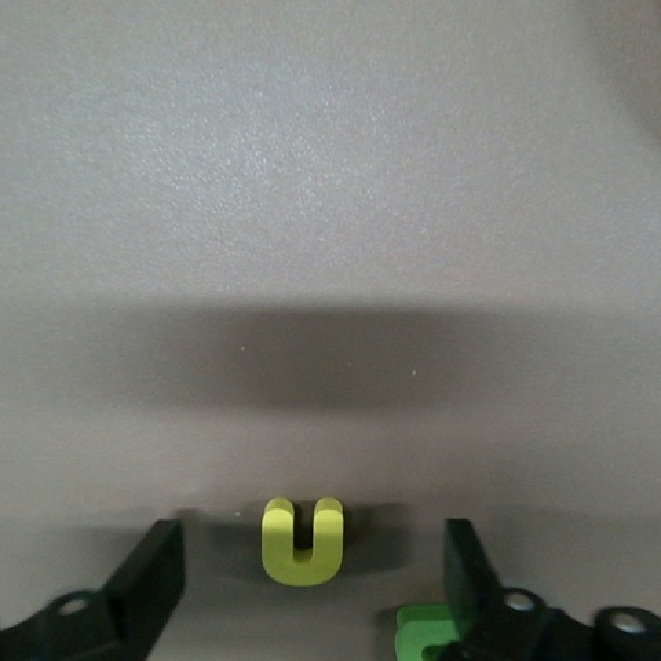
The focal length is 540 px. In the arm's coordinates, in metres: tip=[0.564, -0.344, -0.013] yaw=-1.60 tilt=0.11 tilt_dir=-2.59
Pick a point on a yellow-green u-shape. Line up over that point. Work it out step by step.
Yellow-green u-shape: pixel (295, 568)
Going straight down, the gripper lands at: (313, 538)
Error right in the picture ~ -0.005 m
Error up in the picture ~ -0.002 m
Picture right, in the arm's axes = (cos(yaw), sin(yaw)) = (cos(-1.60), sin(-1.60)) = (-0.029, -1.000)
Picture up, in the arm's axes = (-sin(yaw), cos(yaw)) = (1.000, -0.029)
Move = error right * picture right + error up * picture up = -0.005 * (-0.029, -1.000) + (-0.002) * (1.000, -0.029) = (-0.002, 0.005) m
Goal = tip + move = (0.564, -0.344) + (-0.002, 0.005) = (0.562, -0.339) m
Length of the move = sqrt((-0.002)**2 + 0.005**2) = 0.005 m
Lined up to begin with (within 0.02 m)? 0.005 < 0.02, so yes
